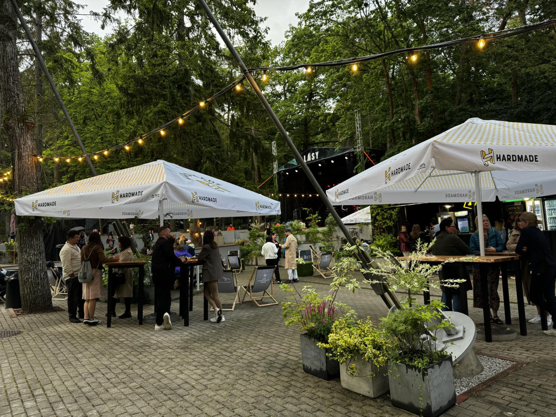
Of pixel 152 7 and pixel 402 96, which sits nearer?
pixel 152 7

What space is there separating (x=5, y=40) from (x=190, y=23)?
8845 mm

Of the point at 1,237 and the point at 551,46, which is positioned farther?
the point at 1,237

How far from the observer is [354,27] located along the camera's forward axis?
1725 centimetres

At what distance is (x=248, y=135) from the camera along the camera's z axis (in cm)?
1666

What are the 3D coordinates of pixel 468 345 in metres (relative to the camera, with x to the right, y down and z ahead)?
(1.87, 1.34, 3.90)

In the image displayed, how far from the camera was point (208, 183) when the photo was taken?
7.34 meters

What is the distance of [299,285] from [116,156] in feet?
51.3

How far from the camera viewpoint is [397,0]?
16.3 meters

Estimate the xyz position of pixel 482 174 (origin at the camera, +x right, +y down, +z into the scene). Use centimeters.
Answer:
(388, -64, 755)

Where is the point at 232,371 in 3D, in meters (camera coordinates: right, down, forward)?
(-0.53, 1.90, 4.64)

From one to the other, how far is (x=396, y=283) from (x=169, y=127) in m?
12.8

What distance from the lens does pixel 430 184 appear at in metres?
7.42

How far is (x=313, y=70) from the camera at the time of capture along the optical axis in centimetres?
675

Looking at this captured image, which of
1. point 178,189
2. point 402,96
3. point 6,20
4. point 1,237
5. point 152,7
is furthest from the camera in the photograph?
point 1,237

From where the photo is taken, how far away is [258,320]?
738cm

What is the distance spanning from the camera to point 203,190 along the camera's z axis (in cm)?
647

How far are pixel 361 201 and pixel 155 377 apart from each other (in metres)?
4.87

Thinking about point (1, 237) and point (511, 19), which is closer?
point (511, 19)

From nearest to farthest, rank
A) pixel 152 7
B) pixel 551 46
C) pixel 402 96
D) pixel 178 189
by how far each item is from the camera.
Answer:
pixel 178 189, pixel 551 46, pixel 152 7, pixel 402 96

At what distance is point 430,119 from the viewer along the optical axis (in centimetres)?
1617

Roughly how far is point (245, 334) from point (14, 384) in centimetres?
309

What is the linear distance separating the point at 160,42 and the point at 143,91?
2324 mm
